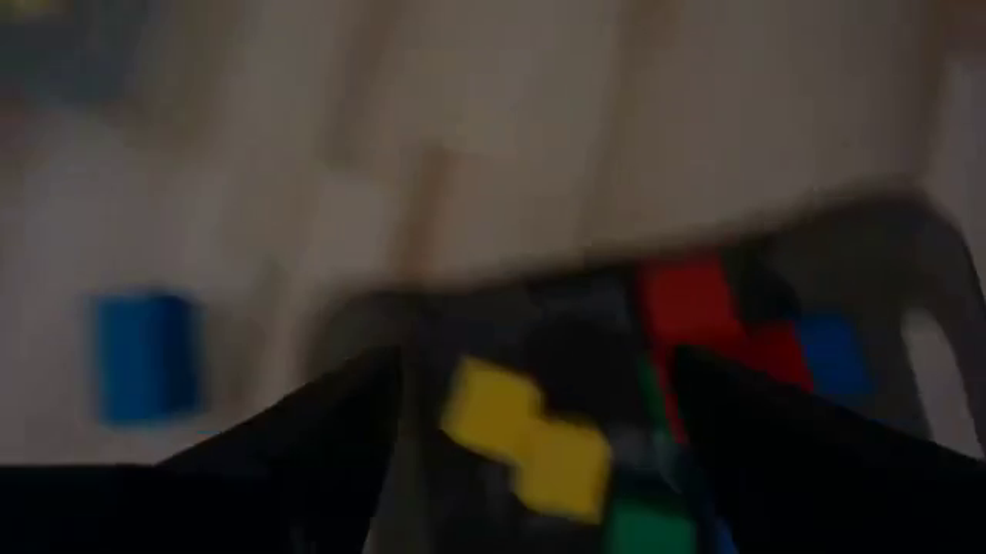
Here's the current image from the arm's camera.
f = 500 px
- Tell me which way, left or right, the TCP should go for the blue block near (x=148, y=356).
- Pretty sure it's left.
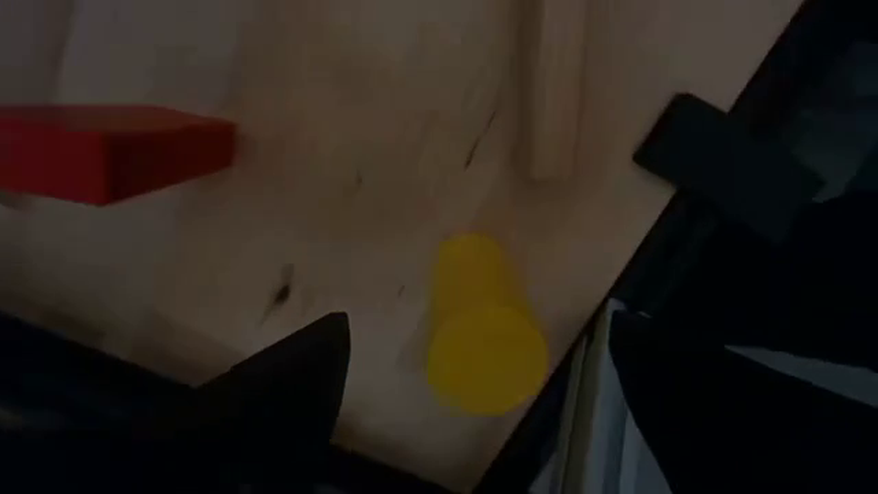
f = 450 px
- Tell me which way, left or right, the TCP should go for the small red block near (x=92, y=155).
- Pretty sure it's left.
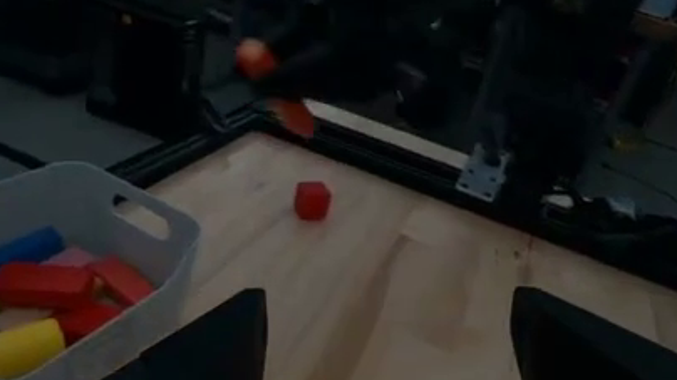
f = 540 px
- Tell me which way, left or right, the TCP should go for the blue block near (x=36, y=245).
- Pretty sure it's left.
